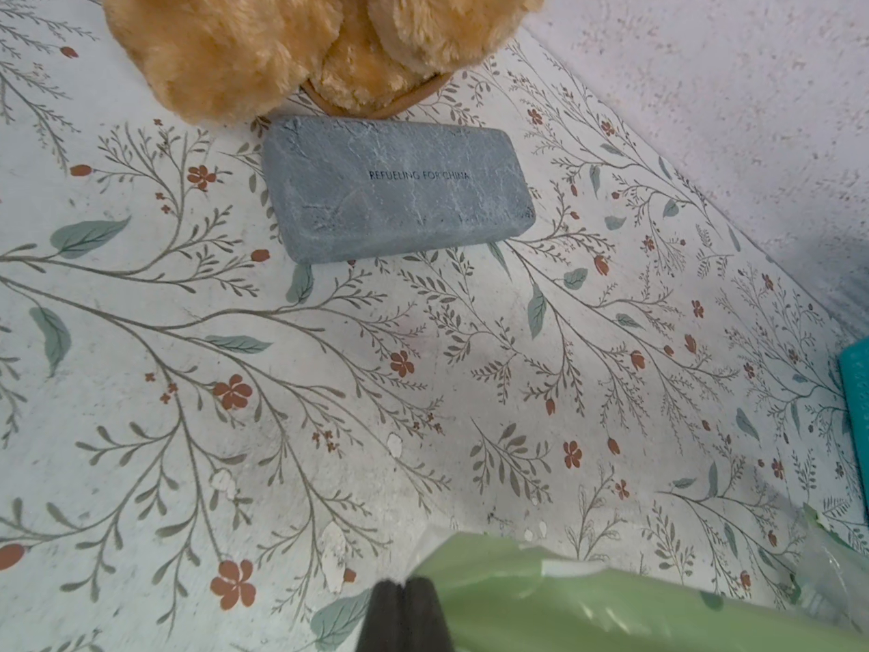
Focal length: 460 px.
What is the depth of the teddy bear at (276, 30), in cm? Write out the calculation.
Real size ≈ 14.8 cm
Endpoints: (111, 30), (515, 30)
Size in pixels = 515 - 111 = 404 px
Distance from the camera = focal length · real size / size in pixels = 460 · 14.8 / 404 = 16.9 cm
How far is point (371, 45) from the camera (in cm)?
23.6
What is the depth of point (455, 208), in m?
0.267
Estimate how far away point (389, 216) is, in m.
0.244
